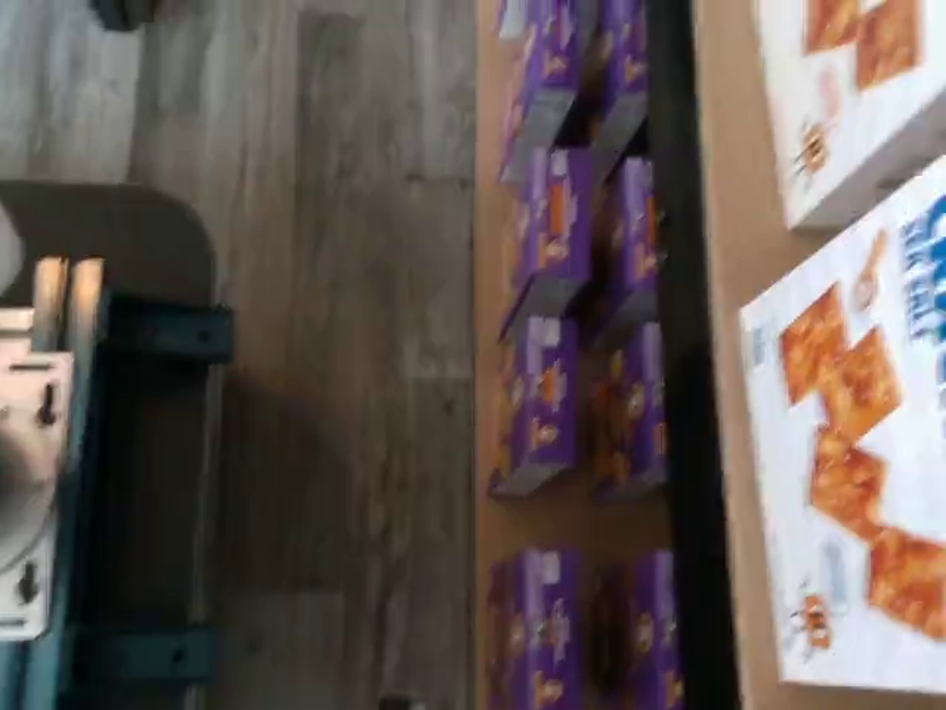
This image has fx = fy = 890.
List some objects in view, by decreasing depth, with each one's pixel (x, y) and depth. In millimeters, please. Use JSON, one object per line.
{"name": "purple snack box", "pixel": [623, 22], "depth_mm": 978}
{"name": "purple snack box", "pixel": [557, 34], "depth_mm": 942}
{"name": "purple snack box", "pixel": [625, 252], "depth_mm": 900}
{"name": "purple snack box", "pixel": [630, 425], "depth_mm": 890}
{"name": "purple snack box", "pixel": [550, 264], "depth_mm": 862}
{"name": "purple snack box", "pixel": [538, 404], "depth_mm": 819}
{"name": "purple snack box", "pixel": [657, 681], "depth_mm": 774}
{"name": "purple snack box", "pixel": [544, 657], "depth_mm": 754}
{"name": "white metal plate", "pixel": [28, 521], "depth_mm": 585}
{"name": "white cereal box", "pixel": [856, 89], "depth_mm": 329}
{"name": "white cereal box", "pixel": [844, 357], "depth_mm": 287}

